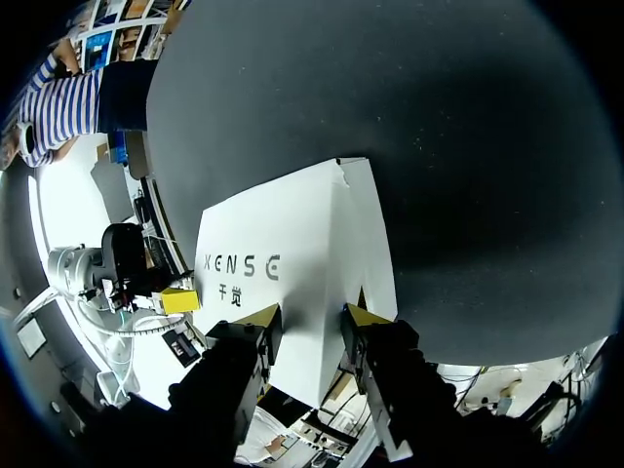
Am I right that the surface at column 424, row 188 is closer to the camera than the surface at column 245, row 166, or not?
yes

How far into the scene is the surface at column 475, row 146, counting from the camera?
88 mm

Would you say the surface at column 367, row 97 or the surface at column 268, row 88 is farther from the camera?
the surface at column 268, row 88

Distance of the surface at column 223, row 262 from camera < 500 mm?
yes

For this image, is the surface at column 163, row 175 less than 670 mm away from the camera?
yes

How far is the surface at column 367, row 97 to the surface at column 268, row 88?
101 mm

